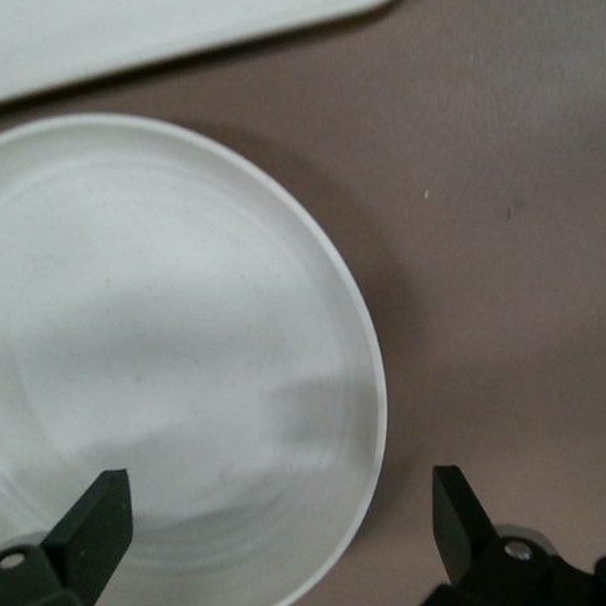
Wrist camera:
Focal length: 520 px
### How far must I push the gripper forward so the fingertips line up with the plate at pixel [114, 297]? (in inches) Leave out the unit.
1.8

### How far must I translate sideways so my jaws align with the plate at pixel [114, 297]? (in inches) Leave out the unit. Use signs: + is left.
2.7

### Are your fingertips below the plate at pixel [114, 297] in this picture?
yes

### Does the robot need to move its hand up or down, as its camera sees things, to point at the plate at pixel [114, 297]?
up

